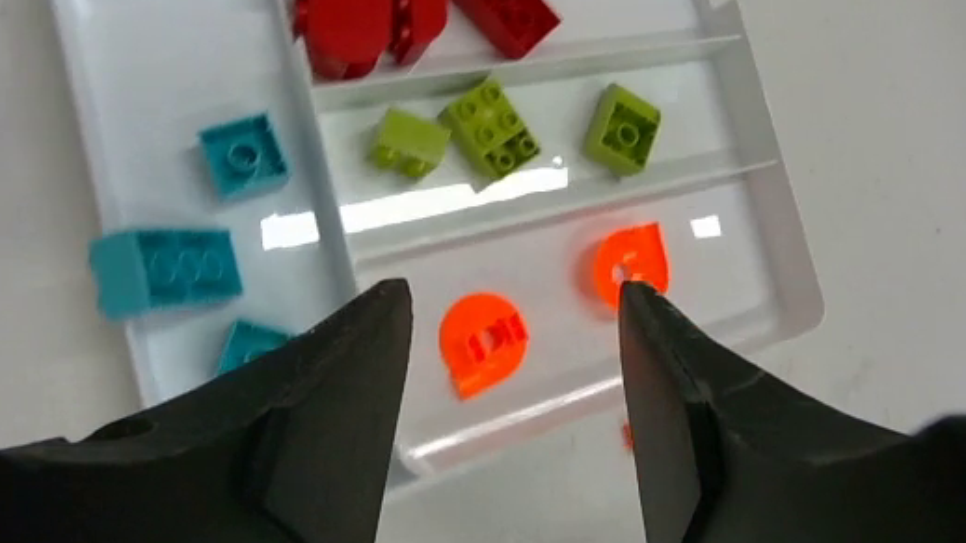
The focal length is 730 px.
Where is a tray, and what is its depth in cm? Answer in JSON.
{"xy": [174, 10], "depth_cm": 34.2}
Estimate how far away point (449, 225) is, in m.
0.378
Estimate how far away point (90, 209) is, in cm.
31.6
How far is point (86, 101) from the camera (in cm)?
31.2
